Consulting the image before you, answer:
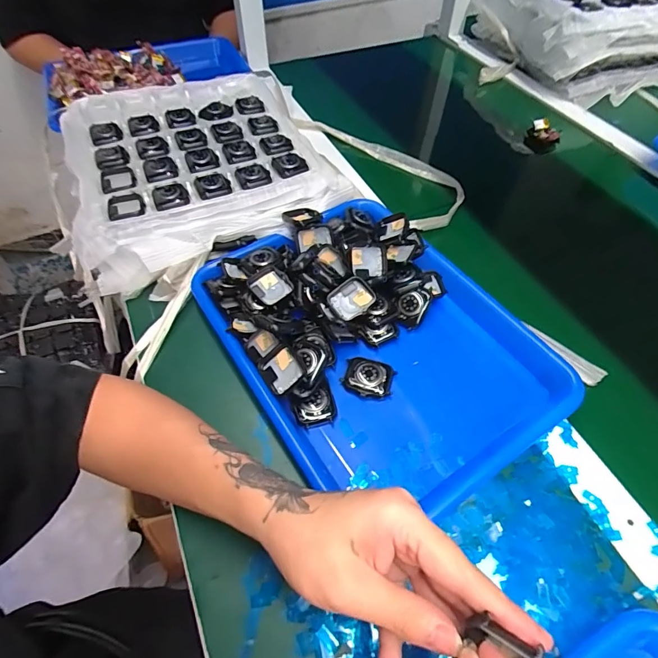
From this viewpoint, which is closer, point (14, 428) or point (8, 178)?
point (14, 428)

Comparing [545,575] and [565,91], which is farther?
[565,91]

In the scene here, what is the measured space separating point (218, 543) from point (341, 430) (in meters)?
0.131

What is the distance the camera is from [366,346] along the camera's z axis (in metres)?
0.409

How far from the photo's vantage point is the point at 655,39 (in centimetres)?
68.0

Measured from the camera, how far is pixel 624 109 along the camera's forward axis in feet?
2.251

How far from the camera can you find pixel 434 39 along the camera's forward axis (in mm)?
874

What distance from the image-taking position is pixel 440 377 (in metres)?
0.400

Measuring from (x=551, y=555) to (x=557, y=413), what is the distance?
0.357 ft

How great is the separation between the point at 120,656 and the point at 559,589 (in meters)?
0.363

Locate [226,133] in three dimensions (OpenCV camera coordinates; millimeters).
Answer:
(-138, -264, 550)

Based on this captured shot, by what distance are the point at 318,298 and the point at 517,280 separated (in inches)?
23.13

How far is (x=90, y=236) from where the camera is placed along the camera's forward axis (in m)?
0.432

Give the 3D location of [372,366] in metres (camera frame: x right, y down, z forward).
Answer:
(0.041, 0.036, 0.387)

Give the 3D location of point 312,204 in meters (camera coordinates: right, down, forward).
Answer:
(-0.019, -0.152, 0.496)

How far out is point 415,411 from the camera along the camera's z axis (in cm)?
37.8

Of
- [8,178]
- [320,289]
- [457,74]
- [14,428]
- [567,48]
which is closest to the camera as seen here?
[14,428]

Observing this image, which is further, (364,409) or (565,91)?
(565,91)

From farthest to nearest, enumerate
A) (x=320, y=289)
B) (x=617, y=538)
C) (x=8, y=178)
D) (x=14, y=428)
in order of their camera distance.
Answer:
(x=8, y=178), (x=320, y=289), (x=617, y=538), (x=14, y=428)

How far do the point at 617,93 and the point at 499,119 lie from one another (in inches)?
8.18

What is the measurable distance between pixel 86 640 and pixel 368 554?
309mm

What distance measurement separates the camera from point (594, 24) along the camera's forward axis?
635 mm

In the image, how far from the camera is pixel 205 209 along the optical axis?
1.522 feet
